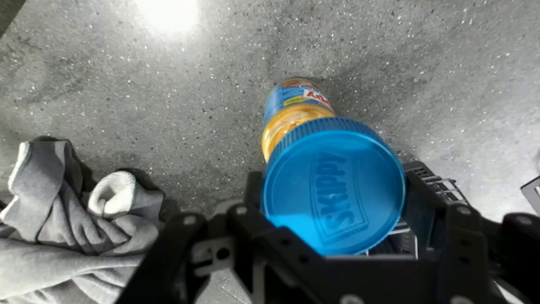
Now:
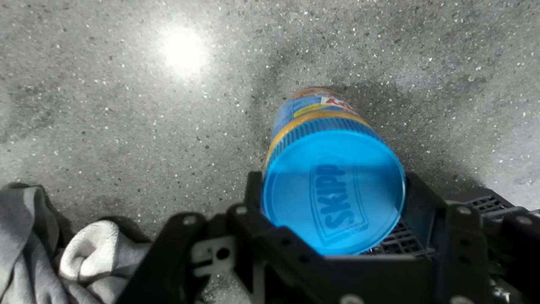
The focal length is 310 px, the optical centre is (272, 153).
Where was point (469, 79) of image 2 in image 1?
[414, 80]
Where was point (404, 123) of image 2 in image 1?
[364, 109]
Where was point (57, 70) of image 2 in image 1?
[88, 46]
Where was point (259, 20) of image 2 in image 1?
[259, 21]
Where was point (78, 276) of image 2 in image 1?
[103, 213]
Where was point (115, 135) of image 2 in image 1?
[135, 103]
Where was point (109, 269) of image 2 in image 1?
[127, 209]
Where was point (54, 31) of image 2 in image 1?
[88, 13]
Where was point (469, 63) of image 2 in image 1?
[415, 68]
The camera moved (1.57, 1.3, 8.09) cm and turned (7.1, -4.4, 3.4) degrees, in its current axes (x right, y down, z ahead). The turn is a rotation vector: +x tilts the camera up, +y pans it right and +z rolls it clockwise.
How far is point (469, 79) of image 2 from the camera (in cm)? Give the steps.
Match in image 1: (414, 80)
Lens distortion: small
With the camera's turn undone = (414, 80) rotated by (-7.1, 4.4, -3.4) degrees = (437, 109)
Shift in x = 437 - 469 = -32 px
Pixels from centre = 437 - 272 = 165 px
Depth = (focal length × move right - pixels from centre × move ahead) / shift = (310 × 1.57 - 165 × 8.09) / (-32) = (486.7 - 1334.85) / (-32) = -848.15 / (-32) = 26.5 cm
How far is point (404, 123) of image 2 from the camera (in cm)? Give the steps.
Match in image 1: (364, 109)
Lens distortion: small
With the camera's turn undone = (364, 109) rotated by (-7.1, 4.4, -3.4) degrees = (388, 141)
Shift in y = 141 - 123 = 18 px
Pixels from centre = 141 - 153 = -12 px
Depth = (focal length × move down - pixels from centre × move ahead) / shift = (310 × 1.3 - (-12) × 8.09) / 18 = (403 - (-97.08)) / 18 = 500.08 / 18 = 27.8 cm
